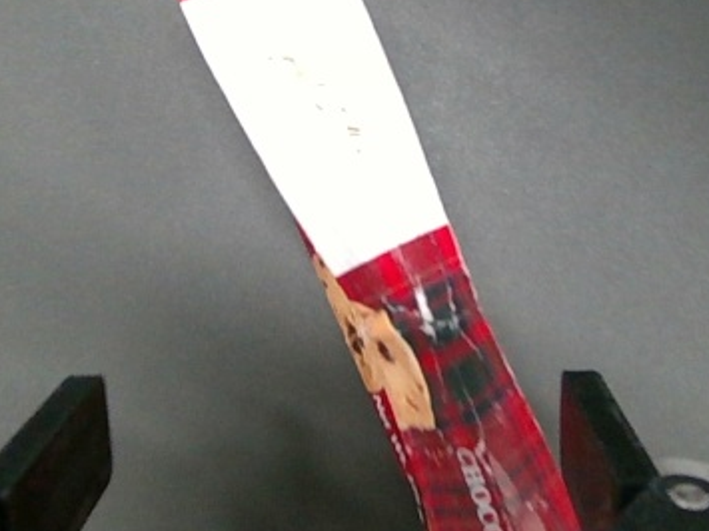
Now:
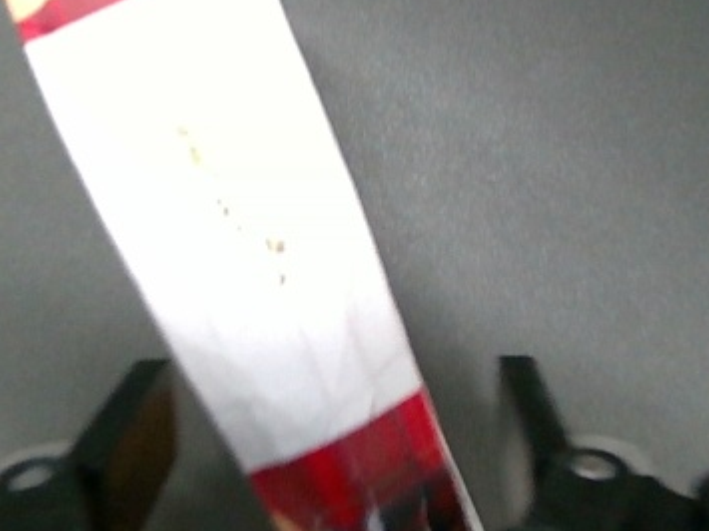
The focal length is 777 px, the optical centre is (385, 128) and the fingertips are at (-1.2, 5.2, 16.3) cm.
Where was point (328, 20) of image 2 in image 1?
out of view
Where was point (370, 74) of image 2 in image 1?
[400, 23]
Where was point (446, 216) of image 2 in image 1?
[459, 132]
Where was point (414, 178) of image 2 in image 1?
[434, 103]
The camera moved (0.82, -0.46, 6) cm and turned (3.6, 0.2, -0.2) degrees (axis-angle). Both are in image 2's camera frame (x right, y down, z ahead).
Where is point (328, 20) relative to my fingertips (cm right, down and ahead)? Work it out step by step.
Match in image 1: out of view, so can't triangulate
Depth ≈ 20.5 cm
Right of the camera = (x - centre x) × depth / focal length = (328 - 385) × 20.5 / 777 = -1.5 cm
Down from the camera = (y - centre y) × depth / focal length = (20 - 128) × 20.5 / 777 = -2.8 cm
From the fingertips = (right, down, depth) - fingertips = (-1.5, -2.8, 20.5) - (-1.2, 5.2, 16.3) = (-0.3, -8.0, 4.2) cm
Between the fingers? no
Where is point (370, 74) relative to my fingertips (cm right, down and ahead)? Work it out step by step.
Match in image 1: (400, 23)
Lens distortion: small
Without the rotation = (400, 23) rotated by (-3.6, -0.2, 0.2) degrees = (397, 72)
Parallax in x = 397 - 370 = 27 px
Pixels from centre = 397 - 385 = 12 px
Depth = (focal length × move right - pixels from centre × move ahead) / parallax = (777 × 0.82 - 12 × 6) / 27 = (637.14 - 72) / 27 = 565.14 / 27 = 20.9 cm
Right of the camera = (x - centre x) × depth / focal length = (370 - 385) × 20.9 / 777 = -0.4 cm
Down from the camera = (y - centre y) × depth / focal length = (74 - 128) × 20.9 / 777 = -1.5 cm
From the fingertips = (right, down, depth) - fingertips = (-0.4, -1.5, 20.9) - (-1.2, 5.2, 16.3) = (0.8, -6.7, 4.6) cm
Between the fingers? no
